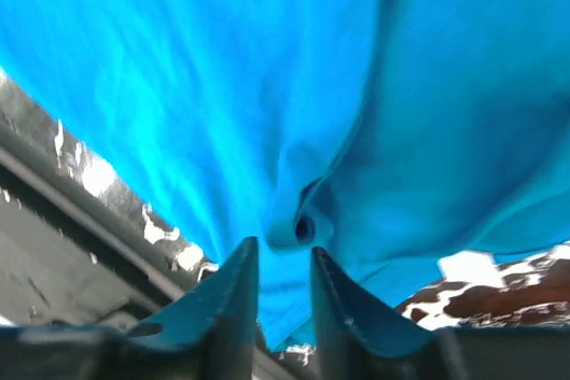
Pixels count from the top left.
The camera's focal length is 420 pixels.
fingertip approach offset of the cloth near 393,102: 0.043 meters
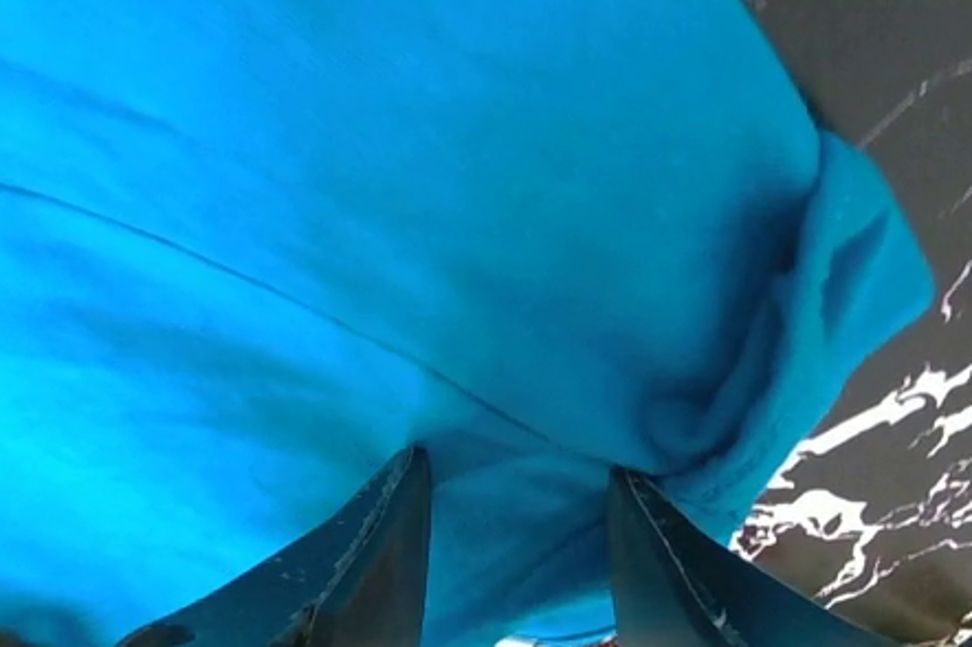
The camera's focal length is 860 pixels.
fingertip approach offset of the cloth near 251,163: 0.015 meters
